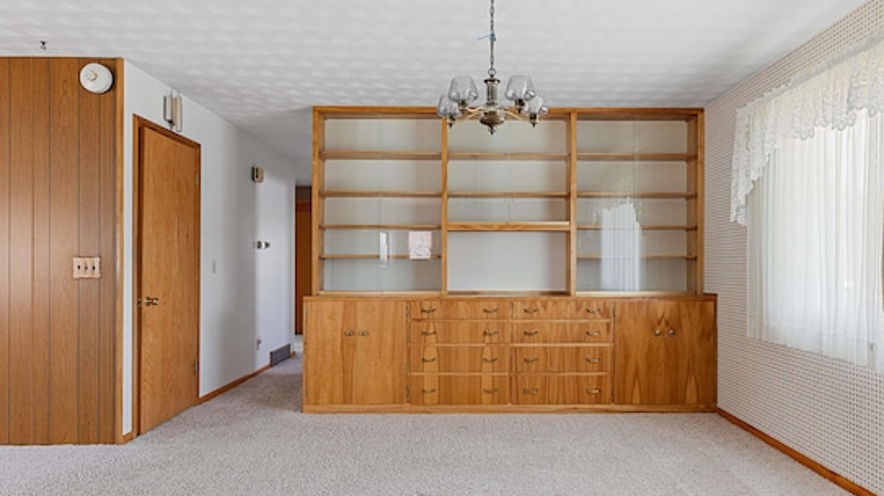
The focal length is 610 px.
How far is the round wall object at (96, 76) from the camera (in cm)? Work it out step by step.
Edges: (78, 78), (113, 78)
Actual size ≈ 22.0 cm
Size in the image = 113 - 78 = 35 px
Distance from the camera = focal length × actual size / size in the image = 610 × 22.0 / 35 = 383.4 cm
